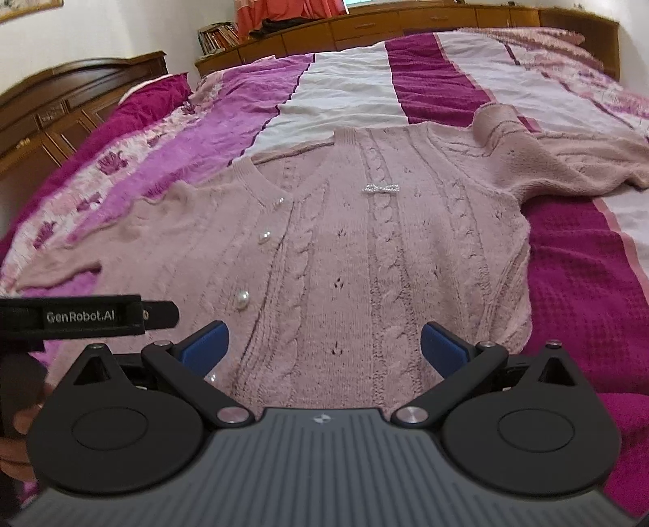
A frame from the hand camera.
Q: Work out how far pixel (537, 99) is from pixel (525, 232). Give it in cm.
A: Roughly 41.2 centimeters.
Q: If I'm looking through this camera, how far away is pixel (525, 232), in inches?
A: The depth is 7.1 inches.
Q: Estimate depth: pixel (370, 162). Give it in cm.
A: Roughly 33.7 centimeters.
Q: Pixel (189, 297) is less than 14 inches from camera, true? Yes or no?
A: yes
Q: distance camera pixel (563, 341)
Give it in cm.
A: 13.0 centimeters or so.
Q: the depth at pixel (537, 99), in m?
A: Depth: 0.390 meters.
